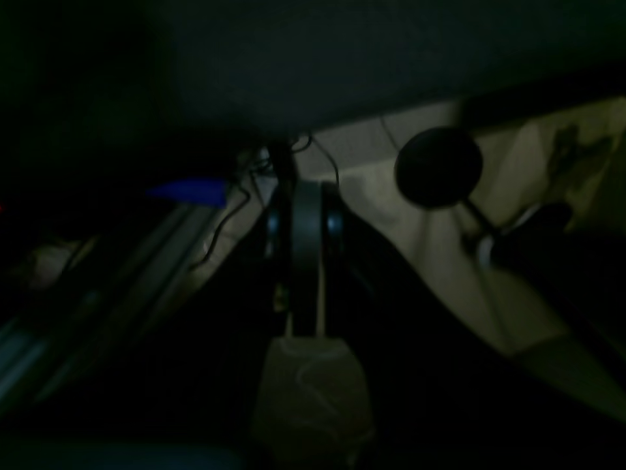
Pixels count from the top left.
How far is pixel (44, 61) from me, looking through this camera in meters? Round it.
=> approx. 0.15m
Please report the distance between the lens and pixel (80, 117). [meters] Round it.
=> approx. 0.16m
What's the distance between pixel (77, 91) and pixel (80, 117) in meters? Round it.
=> approx. 0.01m
How far apart are pixel (289, 51) and pixel (65, 121) in real space, point to point in meters? Round it.
=> approx. 0.10m
How far is it from pixel (44, 61) over to pixel (175, 50) in meters? Round it.
=> approx. 0.06m
